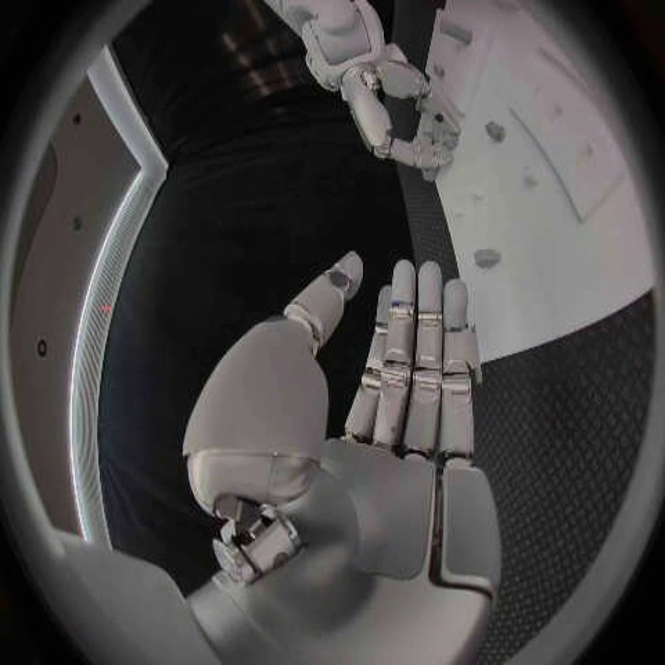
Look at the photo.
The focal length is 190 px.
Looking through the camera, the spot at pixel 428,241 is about 32.3 centimetres away.
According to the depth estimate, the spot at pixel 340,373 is 56.3 centimetres from the camera.
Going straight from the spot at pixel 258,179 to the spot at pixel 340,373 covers 88.1 centimetres.
